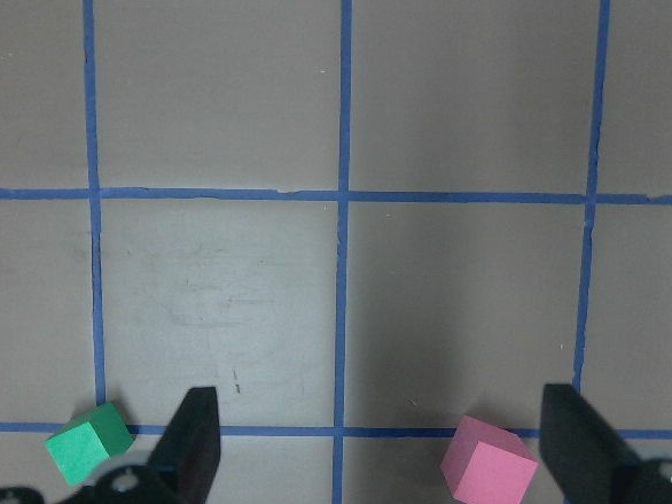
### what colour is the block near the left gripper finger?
it's green.

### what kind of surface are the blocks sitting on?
a flat grey surface with tape on it

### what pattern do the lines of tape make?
they cross each other to make a grid.

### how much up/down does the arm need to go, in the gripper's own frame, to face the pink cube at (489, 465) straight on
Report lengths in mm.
Down: 203 mm

